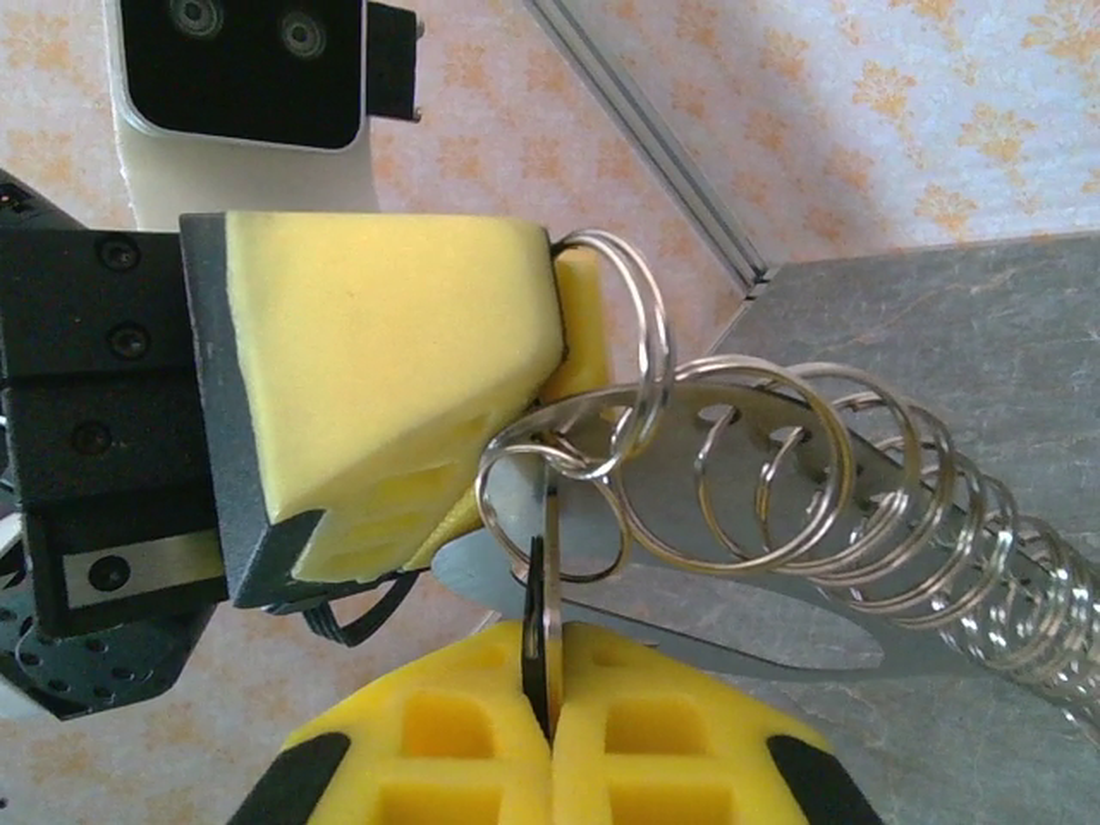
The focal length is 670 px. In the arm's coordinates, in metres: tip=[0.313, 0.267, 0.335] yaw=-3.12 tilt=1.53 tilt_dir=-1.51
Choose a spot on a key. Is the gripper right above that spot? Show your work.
Key: pixel (542, 585)
Going straight down, the gripper lands at: (559, 659)
Offset right in the picture ≈ 0.009 m, ignoring height (the point only appears left of the landing spot because of the viewpoint)
Offset up in the picture ≈ -0.003 m
Picture right, in the arm's axes = (cos(yaw), sin(yaw)) = (cos(-3.12), sin(-3.12)) = (-1.000, -0.022)
Picture up, in the arm's axes = (-sin(yaw), cos(yaw)) = (0.022, -1.000)
Move = offset right × picture right + offset up × picture up = 0.009 × (-1.000, -0.022) + (-0.003) × (0.022, -1.000) = (-0.009, 0.003) m
New position = tip + move = (0.313, 0.267) + (-0.009, 0.003) = (0.304, 0.270) m
Length of the move = √((-0.009)² + 0.003²) = 0.009 m
Lined up (within 0.02 m)? 0.009 < 0.02, so yes
